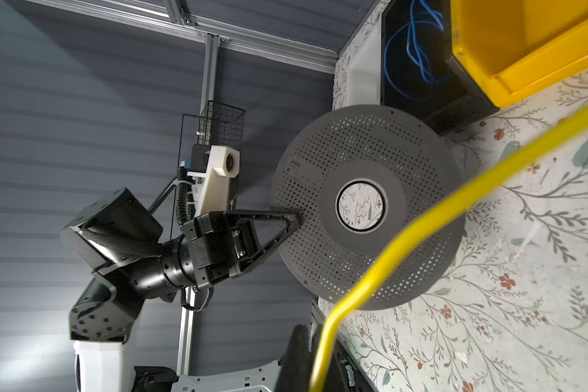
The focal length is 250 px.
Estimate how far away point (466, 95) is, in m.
0.246
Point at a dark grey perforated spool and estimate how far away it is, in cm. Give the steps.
Pixel: (367, 143)
Edges: (280, 253), (419, 121)
Size in pixels = √((419 - 280)² + (253 - 121)²) = 192 px
Actual size ≈ 19.1 cm
Depth = focal length × actual size / size in pixels = 250 × 19.1 / 192 = 24.9 cm
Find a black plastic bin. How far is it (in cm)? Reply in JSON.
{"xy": [454, 104], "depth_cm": 26.0}
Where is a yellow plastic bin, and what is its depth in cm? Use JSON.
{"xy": [534, 30], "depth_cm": 22.9}
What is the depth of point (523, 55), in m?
0.233
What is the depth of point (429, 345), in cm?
32.7
